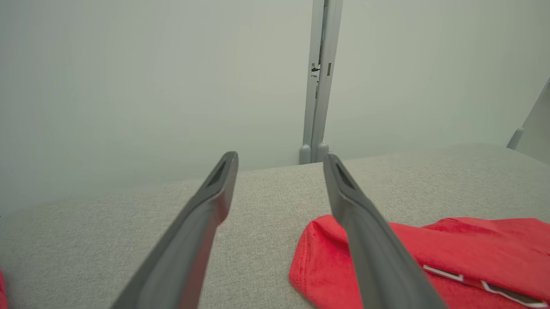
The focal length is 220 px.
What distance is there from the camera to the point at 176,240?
0.210 ft

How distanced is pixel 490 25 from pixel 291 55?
0.634m

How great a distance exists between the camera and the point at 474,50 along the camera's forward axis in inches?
25.41

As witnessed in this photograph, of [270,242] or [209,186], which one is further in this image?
[270,242]

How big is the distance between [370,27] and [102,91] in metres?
0.693

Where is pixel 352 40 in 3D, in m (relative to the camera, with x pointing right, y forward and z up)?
(0.207, 0.566, 0.307)

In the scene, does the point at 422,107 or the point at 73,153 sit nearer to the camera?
the point at 73,153

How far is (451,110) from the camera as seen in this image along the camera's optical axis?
0.753m

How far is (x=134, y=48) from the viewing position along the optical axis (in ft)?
1.524

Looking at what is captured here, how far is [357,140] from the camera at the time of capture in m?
0.741

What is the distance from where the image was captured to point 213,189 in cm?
8.1

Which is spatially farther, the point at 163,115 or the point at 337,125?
the point at 337,125

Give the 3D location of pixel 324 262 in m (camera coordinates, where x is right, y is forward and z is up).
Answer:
(0.051, 0.224, -0.112)

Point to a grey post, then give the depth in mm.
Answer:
(323, 81), 607 mm

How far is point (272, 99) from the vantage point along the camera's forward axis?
60.0cm

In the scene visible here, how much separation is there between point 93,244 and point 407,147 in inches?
35.78

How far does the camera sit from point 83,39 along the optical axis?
0.433 m

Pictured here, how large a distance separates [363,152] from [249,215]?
60.9 centimetres
